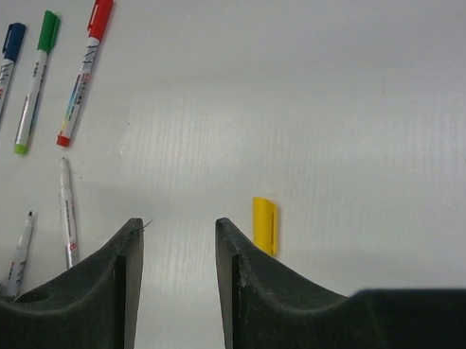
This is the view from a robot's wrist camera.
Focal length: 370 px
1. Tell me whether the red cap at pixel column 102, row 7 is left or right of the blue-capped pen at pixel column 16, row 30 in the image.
right
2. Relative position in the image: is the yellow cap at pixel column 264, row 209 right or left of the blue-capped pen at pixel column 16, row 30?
right
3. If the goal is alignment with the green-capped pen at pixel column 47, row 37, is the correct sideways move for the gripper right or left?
left
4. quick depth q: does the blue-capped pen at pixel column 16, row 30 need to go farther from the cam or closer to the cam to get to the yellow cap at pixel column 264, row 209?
closer
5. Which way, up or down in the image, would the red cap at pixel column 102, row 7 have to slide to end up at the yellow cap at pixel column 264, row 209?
down
